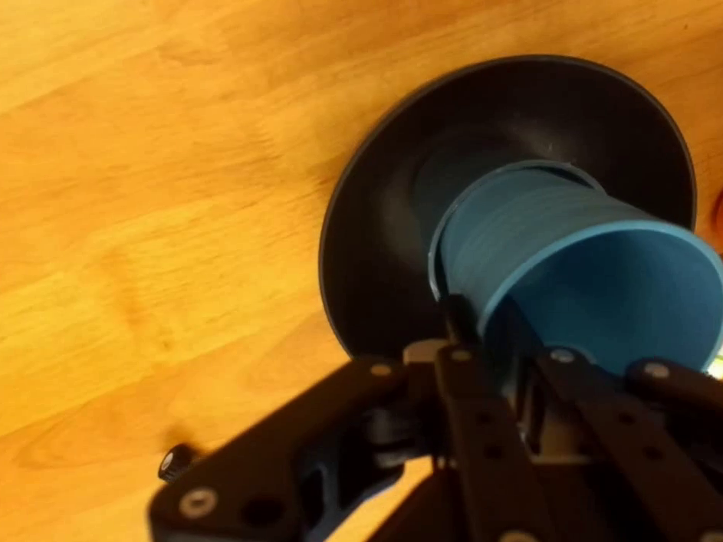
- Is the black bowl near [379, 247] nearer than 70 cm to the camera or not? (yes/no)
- yes
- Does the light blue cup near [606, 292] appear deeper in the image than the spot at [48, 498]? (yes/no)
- no
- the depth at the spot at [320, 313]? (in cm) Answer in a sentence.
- The distance between the lens and the spot at [320, 313] is 32.3 cm.
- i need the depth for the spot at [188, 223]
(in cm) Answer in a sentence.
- Along the camera's viewing axis, the spot at [188, 223] is 28.9 cm out.
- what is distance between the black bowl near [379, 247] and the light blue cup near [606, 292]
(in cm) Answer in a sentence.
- Between the black bowl near [379, 247] and the light blue cup near [606, 292], the distance is 11.8 cm.
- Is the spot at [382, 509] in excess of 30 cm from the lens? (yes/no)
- no
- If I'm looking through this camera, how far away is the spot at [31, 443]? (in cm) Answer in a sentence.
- The range from the camera to the spot at [31, 443] is 33.9 cm.
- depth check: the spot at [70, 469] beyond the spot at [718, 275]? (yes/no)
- yes
